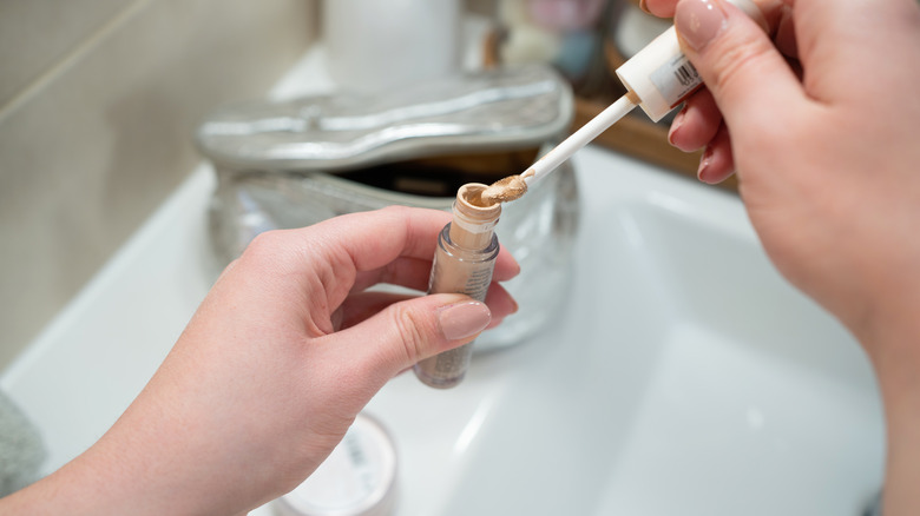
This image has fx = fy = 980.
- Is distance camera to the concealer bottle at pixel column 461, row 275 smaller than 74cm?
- Yep.
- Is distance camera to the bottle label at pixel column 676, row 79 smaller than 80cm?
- Yep.
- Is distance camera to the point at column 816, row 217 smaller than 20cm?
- Nope.
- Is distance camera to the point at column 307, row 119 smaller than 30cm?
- Nope.
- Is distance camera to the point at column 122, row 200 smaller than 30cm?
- Nope.
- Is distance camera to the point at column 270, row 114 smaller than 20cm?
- Nope.
